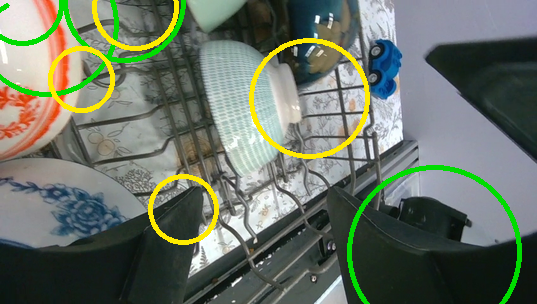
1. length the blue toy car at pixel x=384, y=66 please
About 10.1cm
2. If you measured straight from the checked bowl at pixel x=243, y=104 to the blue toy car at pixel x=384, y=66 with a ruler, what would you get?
About 37.6cm
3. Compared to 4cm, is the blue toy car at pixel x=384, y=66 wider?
Yes
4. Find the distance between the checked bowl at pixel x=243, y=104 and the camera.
About 17.8cm
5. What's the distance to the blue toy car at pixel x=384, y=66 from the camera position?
About 46.4cm
